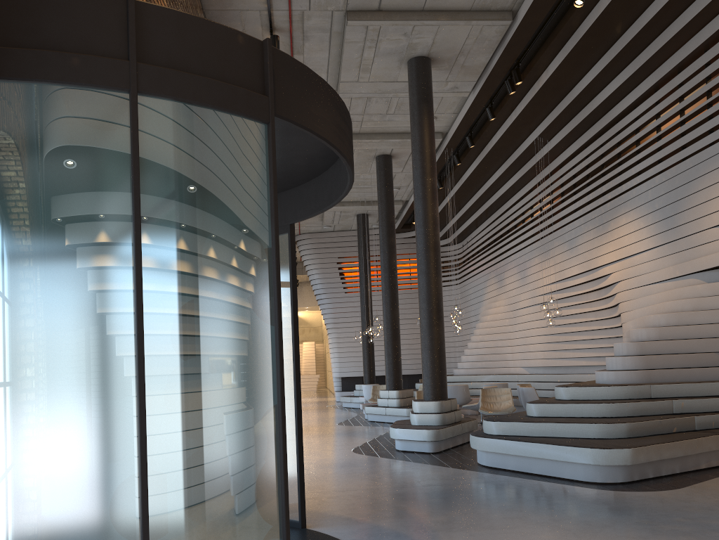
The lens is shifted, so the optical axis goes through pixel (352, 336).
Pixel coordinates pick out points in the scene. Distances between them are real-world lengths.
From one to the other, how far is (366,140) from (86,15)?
1114cm

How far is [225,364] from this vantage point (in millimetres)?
2579

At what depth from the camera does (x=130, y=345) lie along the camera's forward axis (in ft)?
7.80

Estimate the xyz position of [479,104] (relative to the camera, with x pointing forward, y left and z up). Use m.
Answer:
(11.31, -2.32, 4.25)

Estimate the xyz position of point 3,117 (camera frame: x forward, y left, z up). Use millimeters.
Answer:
(2290, 1289, 810)

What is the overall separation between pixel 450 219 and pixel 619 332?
887cm

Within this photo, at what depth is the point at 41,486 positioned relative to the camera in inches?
88.5

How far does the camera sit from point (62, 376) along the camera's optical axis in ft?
7.51

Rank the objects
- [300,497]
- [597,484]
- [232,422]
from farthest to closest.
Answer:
[597,484]
[300,497]
[232,422]

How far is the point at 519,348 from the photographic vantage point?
15491 millimetres

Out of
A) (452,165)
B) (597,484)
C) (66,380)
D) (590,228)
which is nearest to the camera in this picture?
(66,380)

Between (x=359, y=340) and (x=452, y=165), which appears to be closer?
(x=452, y=165)

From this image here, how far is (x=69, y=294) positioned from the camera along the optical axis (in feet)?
7.58

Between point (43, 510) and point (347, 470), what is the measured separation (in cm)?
555

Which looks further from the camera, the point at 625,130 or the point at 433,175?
the point at 625,130

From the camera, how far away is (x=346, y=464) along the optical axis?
809 cm

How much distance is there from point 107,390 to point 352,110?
414 inches

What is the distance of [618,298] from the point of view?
1063cm

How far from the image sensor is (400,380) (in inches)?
542

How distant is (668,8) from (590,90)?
230 cm

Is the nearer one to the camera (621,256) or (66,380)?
(66,380)

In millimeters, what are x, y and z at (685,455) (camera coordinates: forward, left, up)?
(6576, -3541, -1261)

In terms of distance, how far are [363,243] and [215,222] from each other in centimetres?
1686
